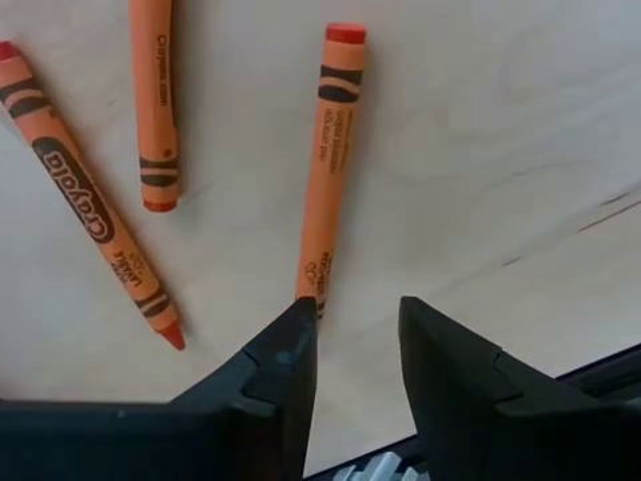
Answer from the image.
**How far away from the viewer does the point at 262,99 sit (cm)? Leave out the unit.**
9.8

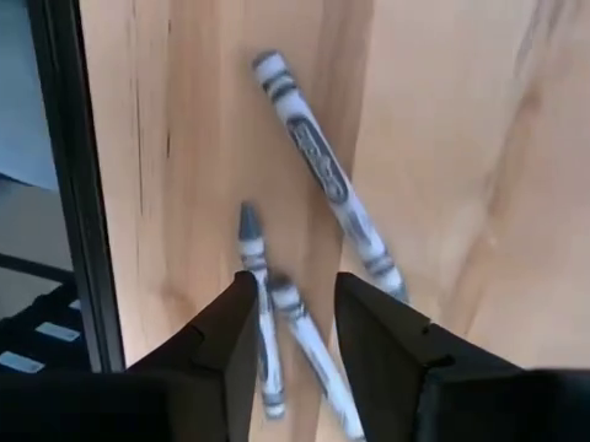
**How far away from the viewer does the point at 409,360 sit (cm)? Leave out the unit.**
6.5

